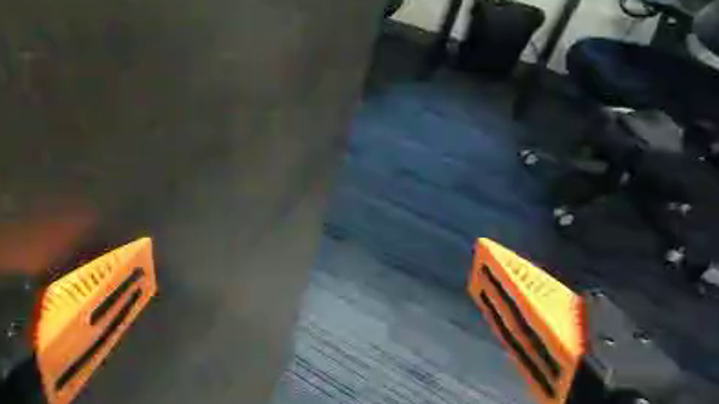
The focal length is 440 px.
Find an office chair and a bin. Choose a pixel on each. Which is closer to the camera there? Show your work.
Office chair: at (694, 81), depth ≈ 134.3 cm
Bin: at (496, 35), depth ≈ 240.9 cm
Comparison: 134.3 < 240.9
Closer: office chair
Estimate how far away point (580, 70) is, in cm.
148.4
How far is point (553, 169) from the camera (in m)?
1.825
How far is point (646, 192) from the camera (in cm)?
176.4
